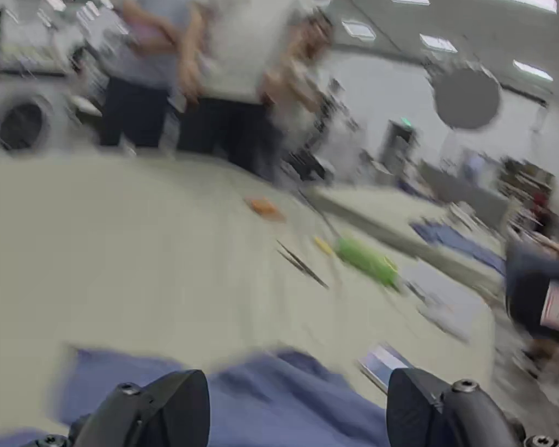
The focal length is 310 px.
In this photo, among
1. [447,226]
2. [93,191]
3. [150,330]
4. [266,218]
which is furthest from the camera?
[447,226]

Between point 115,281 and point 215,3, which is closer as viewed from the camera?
point 115,281

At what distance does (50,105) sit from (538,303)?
2192 mm

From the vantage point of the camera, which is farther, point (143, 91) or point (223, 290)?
point (143, 91)

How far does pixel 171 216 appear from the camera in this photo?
2.067 ft

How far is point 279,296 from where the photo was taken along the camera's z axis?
472mm

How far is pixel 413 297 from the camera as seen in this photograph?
1.926ft

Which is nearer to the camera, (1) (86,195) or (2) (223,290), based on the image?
(2) (223,290)

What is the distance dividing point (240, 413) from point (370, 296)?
0.369 metres

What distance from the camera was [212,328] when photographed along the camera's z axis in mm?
369

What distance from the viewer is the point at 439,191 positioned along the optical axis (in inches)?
118.80

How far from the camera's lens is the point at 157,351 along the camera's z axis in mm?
307

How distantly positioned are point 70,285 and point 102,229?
174 mm

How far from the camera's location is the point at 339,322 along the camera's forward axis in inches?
17.60

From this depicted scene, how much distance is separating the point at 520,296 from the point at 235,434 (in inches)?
9.36

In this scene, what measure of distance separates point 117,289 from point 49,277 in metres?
0.104

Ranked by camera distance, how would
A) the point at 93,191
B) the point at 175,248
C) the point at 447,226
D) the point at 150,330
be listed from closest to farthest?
the point at 150,330 → the point at 175,248 → the point at 93,191 → the point at 447,226

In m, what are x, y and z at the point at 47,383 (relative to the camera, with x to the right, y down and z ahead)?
(-0.226, 0.149, 0.216)

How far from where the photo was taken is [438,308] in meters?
0.547

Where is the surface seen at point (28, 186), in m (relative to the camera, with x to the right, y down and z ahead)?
(-0.578, -0.090, 0.558)

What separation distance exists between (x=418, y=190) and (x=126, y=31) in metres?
3.062

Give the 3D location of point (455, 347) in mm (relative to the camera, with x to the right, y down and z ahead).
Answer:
(305, 215, 451)

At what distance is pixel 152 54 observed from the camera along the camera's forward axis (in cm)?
124.9
